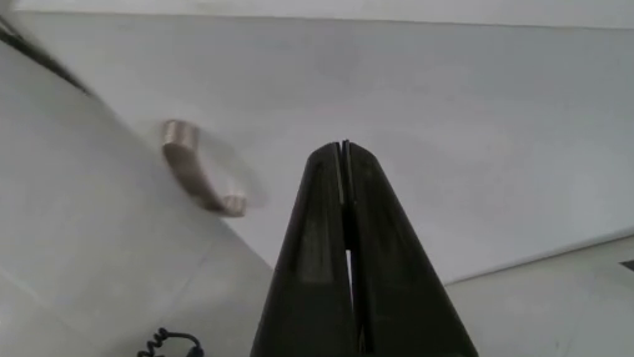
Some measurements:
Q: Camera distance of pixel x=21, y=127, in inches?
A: about 42 inches
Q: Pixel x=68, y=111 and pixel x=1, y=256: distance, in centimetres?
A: about 39 centimetres
